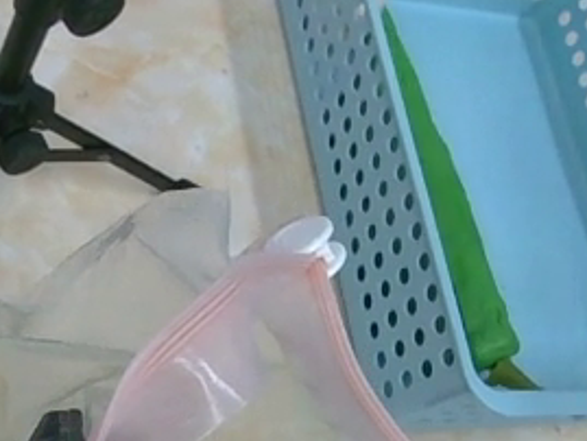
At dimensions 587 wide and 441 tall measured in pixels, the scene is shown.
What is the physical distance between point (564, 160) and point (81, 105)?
308 millimetres

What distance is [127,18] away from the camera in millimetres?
515

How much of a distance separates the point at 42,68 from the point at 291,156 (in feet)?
0.466

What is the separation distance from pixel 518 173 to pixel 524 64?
8.5 cm

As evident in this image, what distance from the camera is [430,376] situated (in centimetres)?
43.0

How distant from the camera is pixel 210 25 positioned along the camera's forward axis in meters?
0.541

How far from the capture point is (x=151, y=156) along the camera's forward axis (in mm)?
484

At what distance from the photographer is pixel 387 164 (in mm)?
467

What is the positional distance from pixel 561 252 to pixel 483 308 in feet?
0.385

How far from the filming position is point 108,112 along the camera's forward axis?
481mm

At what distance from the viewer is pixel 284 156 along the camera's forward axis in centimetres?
52.6

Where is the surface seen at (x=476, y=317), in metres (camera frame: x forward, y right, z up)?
(0.493, 0.087, -0.049)

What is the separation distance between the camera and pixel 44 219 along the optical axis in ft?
1.434

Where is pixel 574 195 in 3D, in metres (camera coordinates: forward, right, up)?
(0.619, 0.164, 0.013)

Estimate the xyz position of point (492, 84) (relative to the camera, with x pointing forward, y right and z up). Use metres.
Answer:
(0.628, 0.116, 0.081)

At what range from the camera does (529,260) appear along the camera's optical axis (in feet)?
1.892
